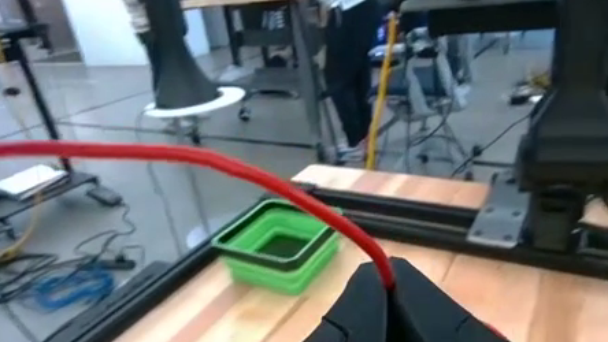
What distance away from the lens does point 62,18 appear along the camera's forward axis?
5.015m

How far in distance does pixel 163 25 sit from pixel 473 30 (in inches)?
51.79

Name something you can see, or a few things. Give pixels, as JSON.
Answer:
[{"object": "red cord", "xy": [181, 153]}]

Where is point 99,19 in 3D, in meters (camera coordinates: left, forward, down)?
(2.147, 5.017, -1.588)

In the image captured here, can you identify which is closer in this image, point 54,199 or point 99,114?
point 54,199

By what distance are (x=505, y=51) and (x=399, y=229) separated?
4720mm

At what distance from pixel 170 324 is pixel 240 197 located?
1969 millimetres

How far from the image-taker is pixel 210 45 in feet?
13.150

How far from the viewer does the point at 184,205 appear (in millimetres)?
2420

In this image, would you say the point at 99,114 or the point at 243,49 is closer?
the point at 243,49

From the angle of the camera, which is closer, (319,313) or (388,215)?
(319,313)

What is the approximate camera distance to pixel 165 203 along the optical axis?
8.169 feet

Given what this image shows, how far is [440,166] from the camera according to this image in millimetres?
2351

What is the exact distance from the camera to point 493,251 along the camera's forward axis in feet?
1.499

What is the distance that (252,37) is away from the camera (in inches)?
138.24

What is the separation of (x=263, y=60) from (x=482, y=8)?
307.0cm

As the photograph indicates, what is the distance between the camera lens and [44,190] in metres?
2.505

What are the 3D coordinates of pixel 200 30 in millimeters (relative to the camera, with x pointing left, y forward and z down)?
(863, 3946, -1181)
